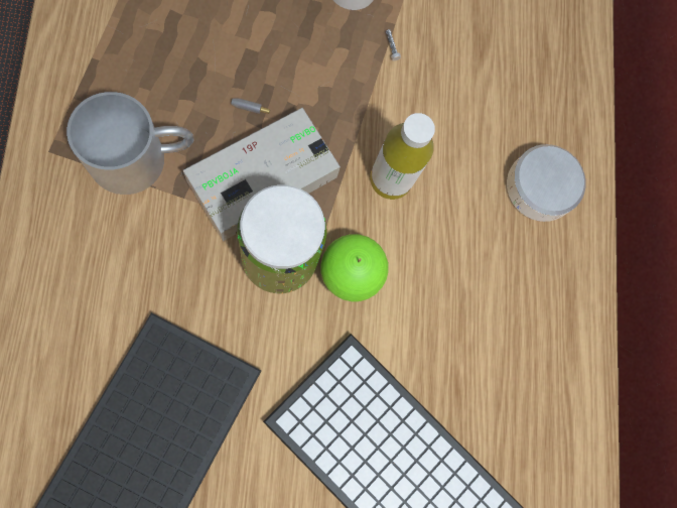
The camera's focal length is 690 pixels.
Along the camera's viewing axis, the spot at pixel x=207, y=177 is 739 mm out.
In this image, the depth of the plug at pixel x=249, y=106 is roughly 790 mm.
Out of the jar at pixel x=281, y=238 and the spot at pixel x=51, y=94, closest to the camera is the jar at pixel x=281, y=238.
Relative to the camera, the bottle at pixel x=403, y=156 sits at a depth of 682 mm.
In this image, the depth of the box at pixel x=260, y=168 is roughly 747 mm.
